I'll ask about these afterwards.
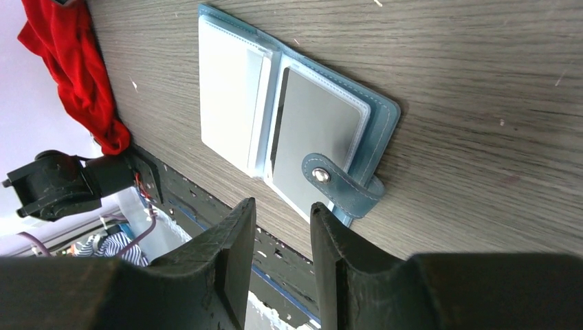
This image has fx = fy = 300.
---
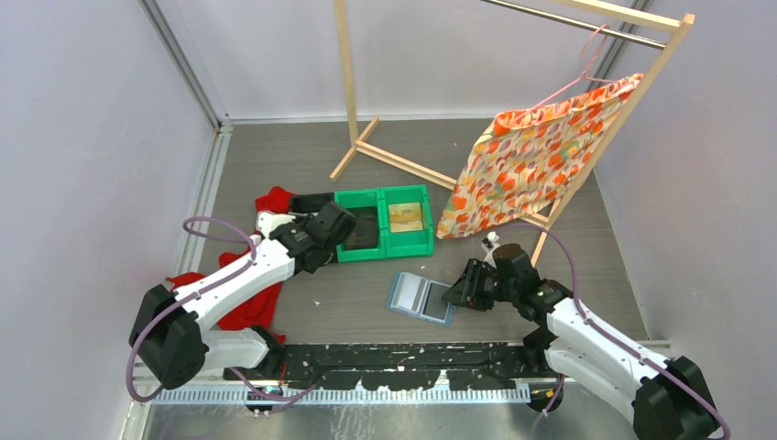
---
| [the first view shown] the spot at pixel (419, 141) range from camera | 131 mm |
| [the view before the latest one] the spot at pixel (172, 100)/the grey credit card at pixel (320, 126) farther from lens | the spot at pixel (172, 100) |
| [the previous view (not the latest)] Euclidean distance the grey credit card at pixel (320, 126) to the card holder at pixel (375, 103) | 34 mm |
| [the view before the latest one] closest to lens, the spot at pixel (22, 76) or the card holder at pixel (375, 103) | the card holder at pixel (375, 103) |
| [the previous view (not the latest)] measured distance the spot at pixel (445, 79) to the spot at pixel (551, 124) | 37 mm |
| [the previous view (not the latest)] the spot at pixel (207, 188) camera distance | 325 mm |
